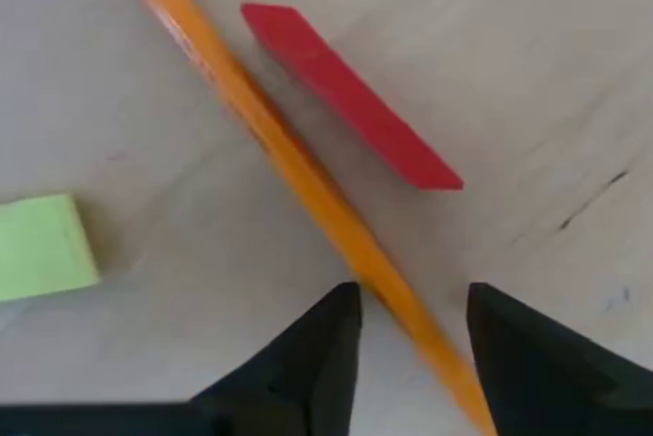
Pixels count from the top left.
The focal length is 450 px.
Quick one: in the hand's frame, is the yellow eraser up or down from the tool line, and how far?
[1] down 0.024 m
[2] up 0.024 m
[2]
side-to-side offset of the yellow eraser from fingertips
[1] left 0.075 m
[2] right 0.075 m
[1]
